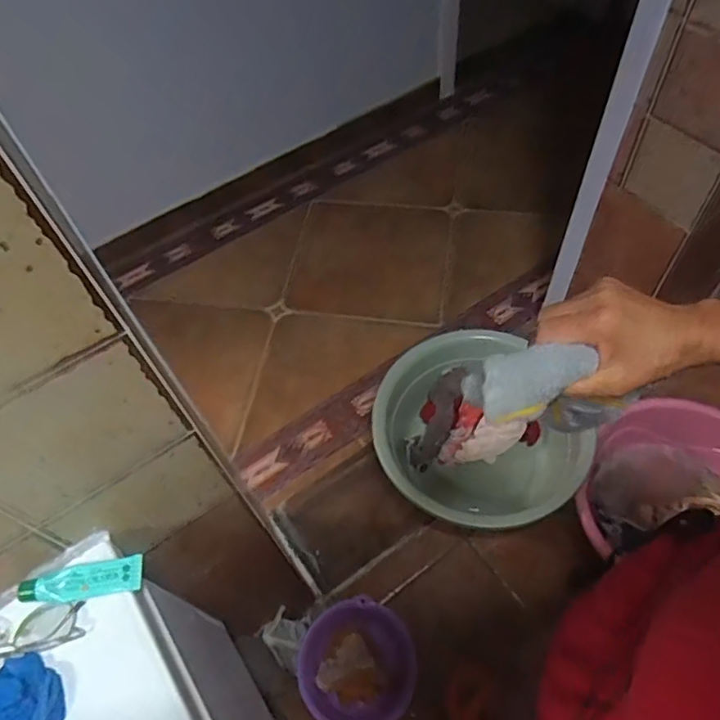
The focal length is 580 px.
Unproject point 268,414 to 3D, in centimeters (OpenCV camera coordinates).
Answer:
(-24.5, 14.6, 154.9)

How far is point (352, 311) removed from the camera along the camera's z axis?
68.35 inches

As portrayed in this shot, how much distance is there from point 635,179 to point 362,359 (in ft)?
2.708

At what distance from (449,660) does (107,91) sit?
1723 mm

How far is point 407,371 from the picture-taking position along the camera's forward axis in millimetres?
1357

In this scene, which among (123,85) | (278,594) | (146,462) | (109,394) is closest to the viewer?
(109,394)

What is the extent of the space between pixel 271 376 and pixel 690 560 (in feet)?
4.192

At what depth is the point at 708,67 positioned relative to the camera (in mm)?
868

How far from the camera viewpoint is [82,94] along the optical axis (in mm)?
1628

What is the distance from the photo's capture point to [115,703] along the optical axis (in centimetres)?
50.2

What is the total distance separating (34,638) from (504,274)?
1.537 m

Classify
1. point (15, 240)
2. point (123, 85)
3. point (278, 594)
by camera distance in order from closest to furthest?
point (15, 240), point (278, 594), point (123, 85)

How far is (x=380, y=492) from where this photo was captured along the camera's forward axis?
1.376m

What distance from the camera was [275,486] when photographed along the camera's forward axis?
1.425m

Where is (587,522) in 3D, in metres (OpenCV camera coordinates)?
(0.455, 0.325, 1.154)

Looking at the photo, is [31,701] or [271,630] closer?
[31,701]

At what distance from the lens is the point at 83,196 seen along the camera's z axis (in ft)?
5.698

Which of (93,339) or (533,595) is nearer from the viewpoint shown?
(93,339)

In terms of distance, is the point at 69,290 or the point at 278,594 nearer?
the point at 69,290

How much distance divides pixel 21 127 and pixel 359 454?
4.366ft

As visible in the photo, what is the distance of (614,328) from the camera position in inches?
17.41

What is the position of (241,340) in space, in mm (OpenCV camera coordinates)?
(-339, -55, 1656)

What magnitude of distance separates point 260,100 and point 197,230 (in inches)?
18.70
